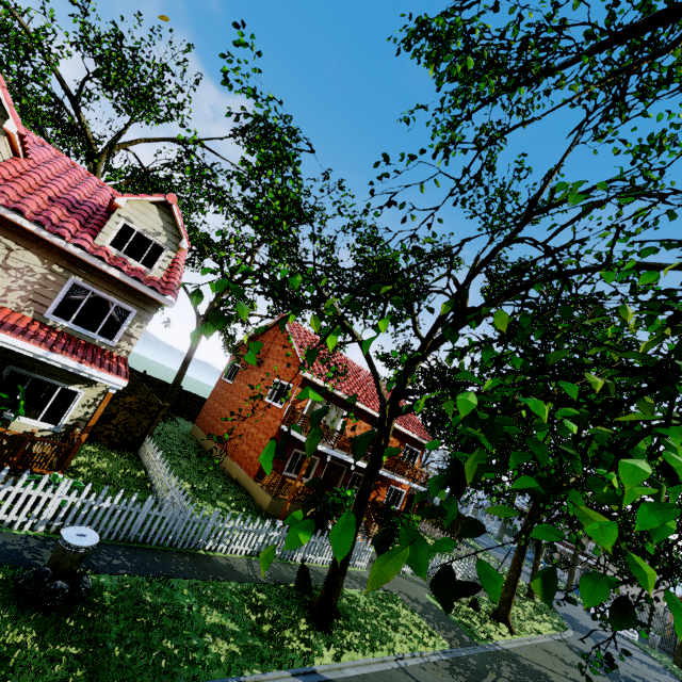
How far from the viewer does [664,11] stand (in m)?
4.26

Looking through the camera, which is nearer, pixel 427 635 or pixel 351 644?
pixel 351 644

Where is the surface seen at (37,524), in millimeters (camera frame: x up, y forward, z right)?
(-4150, 7699, -6845)

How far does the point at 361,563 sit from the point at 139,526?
956 centimetres

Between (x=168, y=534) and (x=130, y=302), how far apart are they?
7.41 m

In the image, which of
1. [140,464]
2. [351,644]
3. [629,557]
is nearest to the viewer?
[629,557]

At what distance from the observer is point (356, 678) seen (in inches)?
318

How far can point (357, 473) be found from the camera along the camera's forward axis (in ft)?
70.6

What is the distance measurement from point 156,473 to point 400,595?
437 inches

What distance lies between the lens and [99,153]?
2506 centimetres

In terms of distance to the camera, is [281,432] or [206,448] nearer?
[281,432]

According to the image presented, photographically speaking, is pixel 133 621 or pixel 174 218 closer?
pixel 133 621

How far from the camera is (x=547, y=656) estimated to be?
49.2 feet

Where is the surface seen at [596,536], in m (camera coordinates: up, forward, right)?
(-0.52, 0.90, 0.67)

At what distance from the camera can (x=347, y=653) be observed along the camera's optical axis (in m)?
8.72

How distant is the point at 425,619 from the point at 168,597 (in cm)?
993

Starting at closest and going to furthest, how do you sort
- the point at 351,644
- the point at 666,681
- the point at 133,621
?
the point at 133,621 < the point at 351,644 < the point at 666,681

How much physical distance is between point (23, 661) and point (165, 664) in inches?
86.1

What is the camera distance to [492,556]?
1407 inches

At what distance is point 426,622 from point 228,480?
35.4ft

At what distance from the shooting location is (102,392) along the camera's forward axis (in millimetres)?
11211

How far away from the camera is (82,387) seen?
10.9 metres

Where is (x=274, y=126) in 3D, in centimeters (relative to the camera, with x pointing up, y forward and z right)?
(1764, 2802, -547)
